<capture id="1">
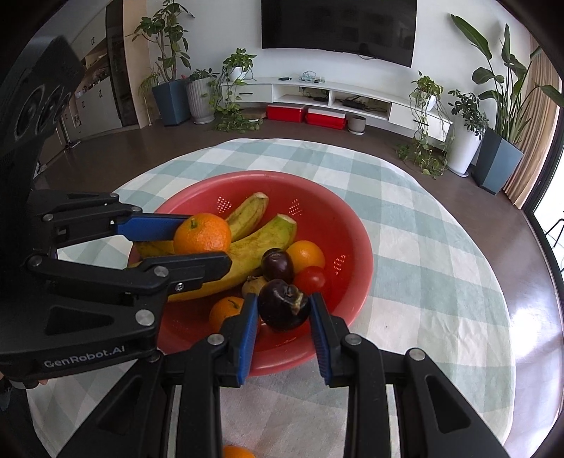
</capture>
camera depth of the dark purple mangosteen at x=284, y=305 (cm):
10.9
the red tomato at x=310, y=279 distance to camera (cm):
15.4
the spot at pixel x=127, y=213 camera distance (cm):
11.1
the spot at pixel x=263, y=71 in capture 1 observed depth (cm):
160.3
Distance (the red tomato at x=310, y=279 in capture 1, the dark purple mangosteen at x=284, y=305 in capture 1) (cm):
4.9
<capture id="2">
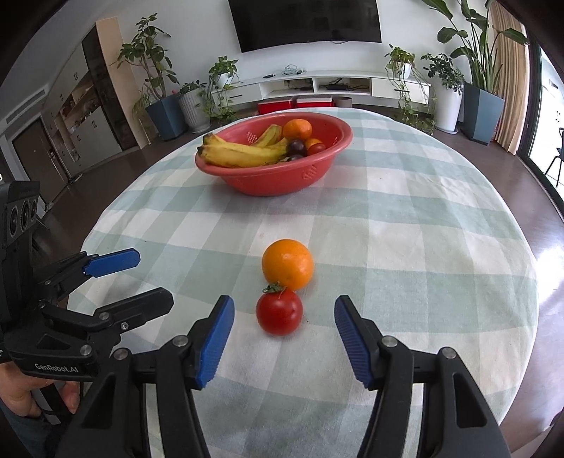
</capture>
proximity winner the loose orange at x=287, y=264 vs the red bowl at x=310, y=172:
loose orange
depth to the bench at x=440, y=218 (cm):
18.3
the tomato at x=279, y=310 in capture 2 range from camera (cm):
13.1
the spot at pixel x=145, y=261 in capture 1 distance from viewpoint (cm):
8.4
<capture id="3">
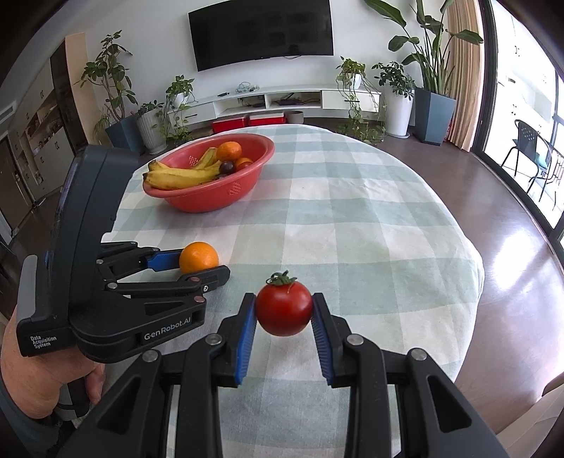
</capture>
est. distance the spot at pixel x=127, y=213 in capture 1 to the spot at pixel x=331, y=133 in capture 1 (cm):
185.5
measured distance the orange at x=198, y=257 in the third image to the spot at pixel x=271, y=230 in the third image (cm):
9.0
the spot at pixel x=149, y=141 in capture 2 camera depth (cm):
237.8
